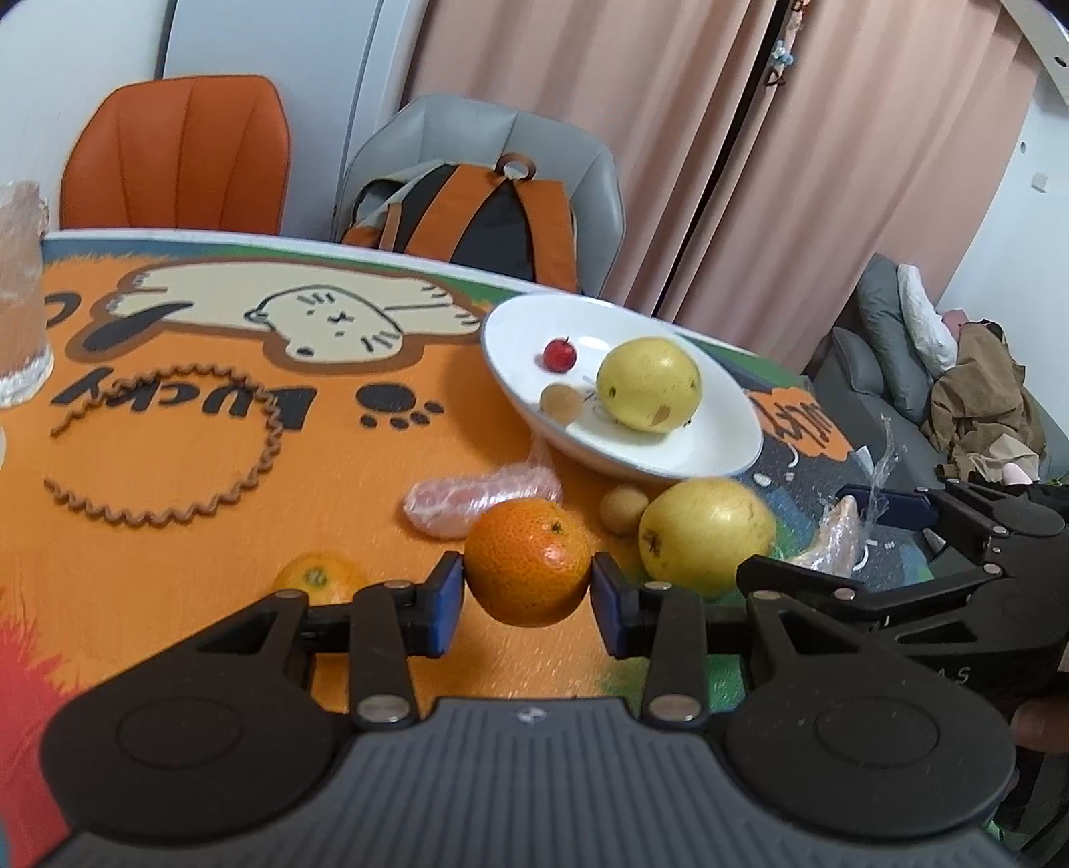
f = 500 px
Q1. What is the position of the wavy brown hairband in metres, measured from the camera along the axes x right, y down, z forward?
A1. [-0.133, 0.011, 0.222]

